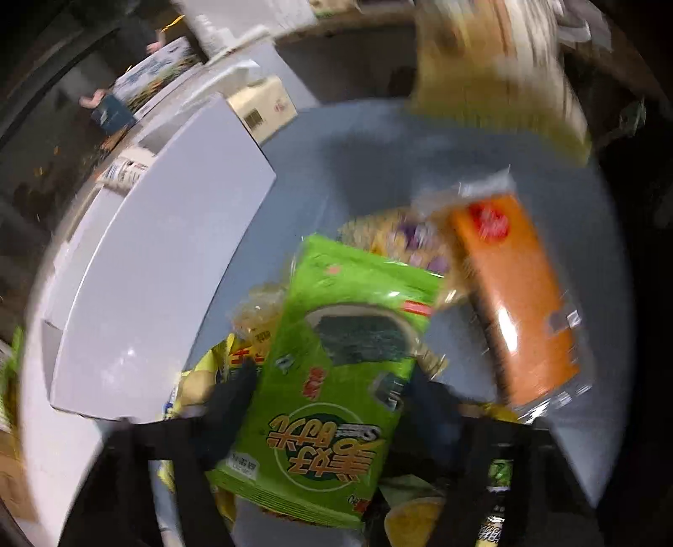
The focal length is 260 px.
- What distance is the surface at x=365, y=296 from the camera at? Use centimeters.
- Close to 12.7 centimetres.
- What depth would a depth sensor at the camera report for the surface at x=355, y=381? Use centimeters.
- 10.8 centimetres, roughly.
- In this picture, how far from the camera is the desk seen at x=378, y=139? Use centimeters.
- 24.9 centimetres from the camera.
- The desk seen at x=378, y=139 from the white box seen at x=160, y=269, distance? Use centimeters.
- Close to 25.2 centimetres.
